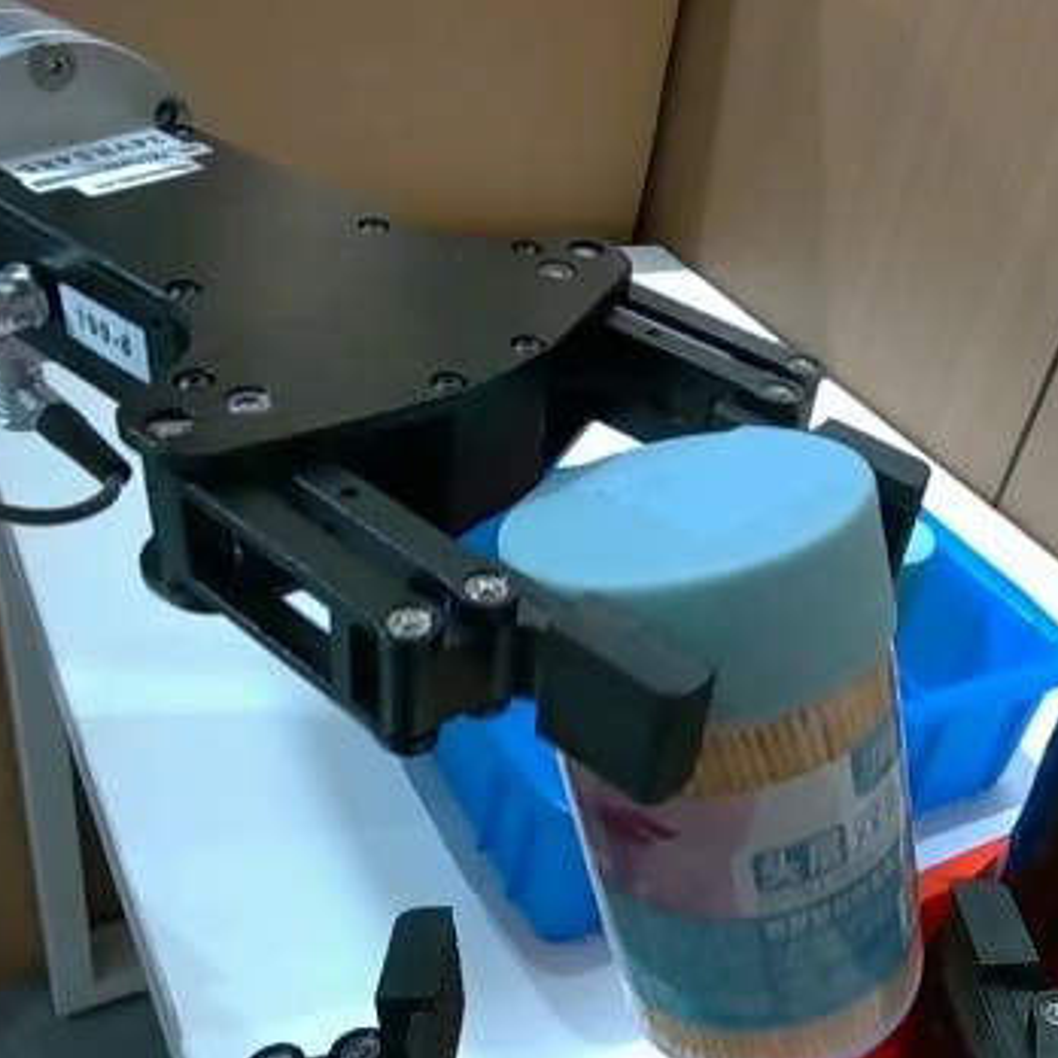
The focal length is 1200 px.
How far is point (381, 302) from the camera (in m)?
0.171
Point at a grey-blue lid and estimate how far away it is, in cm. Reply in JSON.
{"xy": [737, 539], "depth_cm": 14.0}
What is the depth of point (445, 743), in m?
0.429
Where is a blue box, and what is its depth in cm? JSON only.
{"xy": [947, 643], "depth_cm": 51.3}
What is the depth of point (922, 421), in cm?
73.5
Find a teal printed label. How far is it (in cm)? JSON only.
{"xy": [758, 904], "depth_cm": 15.2}
